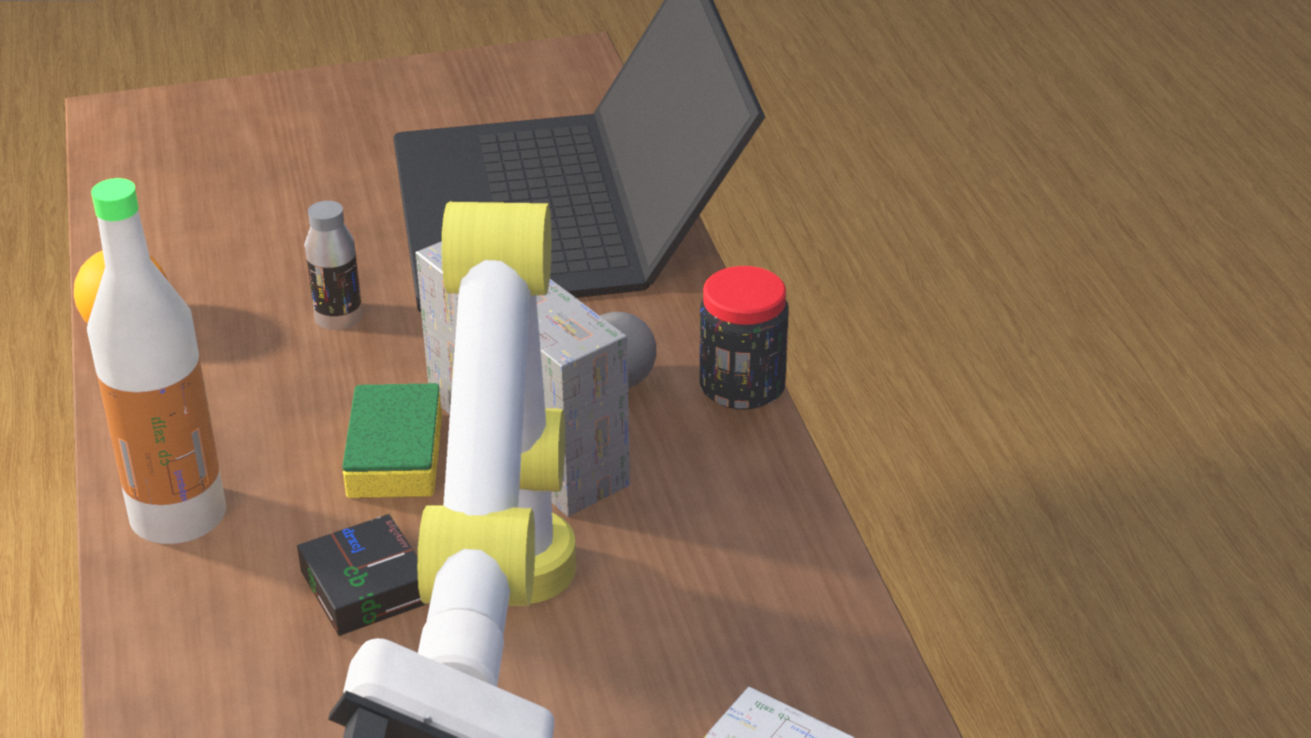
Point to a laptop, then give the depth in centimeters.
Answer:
(602, 159), 198.3 centimeters

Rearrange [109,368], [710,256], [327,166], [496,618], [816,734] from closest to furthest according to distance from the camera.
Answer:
[496,618] < [816,734] < [109,368] < [710,256] < [327,166]

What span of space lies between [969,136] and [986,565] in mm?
1215

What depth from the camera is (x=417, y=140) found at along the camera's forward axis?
2015mm

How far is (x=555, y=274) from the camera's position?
5.969 feet

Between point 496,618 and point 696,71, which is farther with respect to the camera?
point 696,71

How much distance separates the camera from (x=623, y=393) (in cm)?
153.7

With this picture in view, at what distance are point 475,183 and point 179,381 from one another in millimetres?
549

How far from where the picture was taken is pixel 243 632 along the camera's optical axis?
1466 mm

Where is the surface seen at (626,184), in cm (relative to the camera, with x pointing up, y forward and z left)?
(17.9, 192.0, 2.8)

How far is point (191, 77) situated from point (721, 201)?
1164 mm

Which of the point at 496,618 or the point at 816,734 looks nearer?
the point at 496,618

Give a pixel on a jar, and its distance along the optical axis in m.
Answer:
(743, 337), 1.623 m

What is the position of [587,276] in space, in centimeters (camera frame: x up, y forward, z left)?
(8.5, 181.6, 6.2)

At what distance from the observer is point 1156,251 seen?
346.6cm

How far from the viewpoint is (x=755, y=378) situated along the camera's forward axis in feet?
5.414

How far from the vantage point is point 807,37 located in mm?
4115

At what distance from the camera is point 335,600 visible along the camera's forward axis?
57.14 inches

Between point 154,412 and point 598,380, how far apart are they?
0.332m
